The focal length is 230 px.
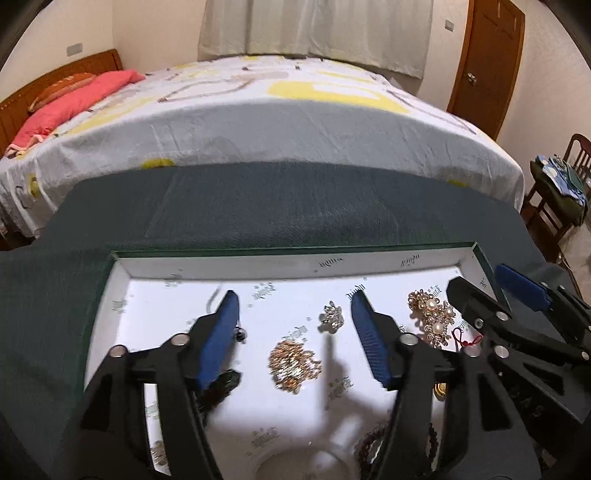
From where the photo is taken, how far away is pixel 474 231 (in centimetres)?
24.9

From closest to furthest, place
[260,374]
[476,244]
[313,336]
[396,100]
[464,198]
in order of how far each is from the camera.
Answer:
[260,374], [313,336], [476,244], [464,198], [396,100]

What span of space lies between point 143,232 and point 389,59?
177.6 centimetres

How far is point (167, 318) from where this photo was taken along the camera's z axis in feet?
0.48

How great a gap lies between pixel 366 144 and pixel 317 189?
0.422 ft

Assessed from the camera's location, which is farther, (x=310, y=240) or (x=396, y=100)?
(x=396, y=100)

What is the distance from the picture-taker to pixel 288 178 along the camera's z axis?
298 millimetres

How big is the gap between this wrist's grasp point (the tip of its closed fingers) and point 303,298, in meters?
0.04

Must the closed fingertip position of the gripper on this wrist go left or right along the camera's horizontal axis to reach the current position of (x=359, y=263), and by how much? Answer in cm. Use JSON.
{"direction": "right", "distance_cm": 5.0}

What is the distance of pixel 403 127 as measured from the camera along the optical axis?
0.31 metres

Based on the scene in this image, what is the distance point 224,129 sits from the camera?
0.32m

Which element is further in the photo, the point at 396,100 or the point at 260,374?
the point at 396,100

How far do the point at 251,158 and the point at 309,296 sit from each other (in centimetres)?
25.3

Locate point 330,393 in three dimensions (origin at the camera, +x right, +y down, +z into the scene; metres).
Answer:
(0.022, 0.099, 0.121)

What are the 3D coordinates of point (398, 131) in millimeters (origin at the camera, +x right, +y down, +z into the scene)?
(165, -173, 312)

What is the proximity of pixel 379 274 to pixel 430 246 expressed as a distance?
51 mm

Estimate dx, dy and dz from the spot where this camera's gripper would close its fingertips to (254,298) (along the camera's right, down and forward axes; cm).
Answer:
(-3.0, 0.9, 3.3)

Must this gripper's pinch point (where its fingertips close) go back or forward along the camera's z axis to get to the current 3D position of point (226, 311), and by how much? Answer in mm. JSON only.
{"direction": "back", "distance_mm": 34}

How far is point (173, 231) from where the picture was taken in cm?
22.4

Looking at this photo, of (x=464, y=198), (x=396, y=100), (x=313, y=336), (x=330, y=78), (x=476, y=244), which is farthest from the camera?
(x=330, y=78)

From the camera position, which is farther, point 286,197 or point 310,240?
point 286,197

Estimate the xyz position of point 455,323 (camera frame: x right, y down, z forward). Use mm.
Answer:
(138, 74, 152)

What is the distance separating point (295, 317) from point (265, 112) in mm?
292

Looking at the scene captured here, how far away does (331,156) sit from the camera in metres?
0.34

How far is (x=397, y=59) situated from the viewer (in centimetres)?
113.4

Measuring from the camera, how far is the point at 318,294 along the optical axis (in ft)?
0.55

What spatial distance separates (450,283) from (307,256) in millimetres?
100
